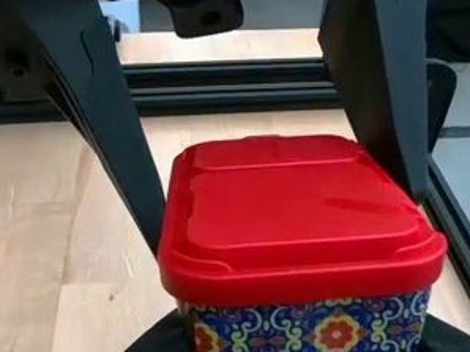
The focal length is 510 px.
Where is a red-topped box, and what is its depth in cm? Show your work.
Location: (303, 250)
Endpoints: (193, 327), (420, 327)
Size in pixels = 420 − 193 = 227 px
True size ≈ 3.7 cm
Distance = focal length × true size / size in pixels = 510 × 3.7 / 227 = 8.3 cm
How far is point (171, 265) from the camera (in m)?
0.080
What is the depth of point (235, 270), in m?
0.079
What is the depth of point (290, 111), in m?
0.539
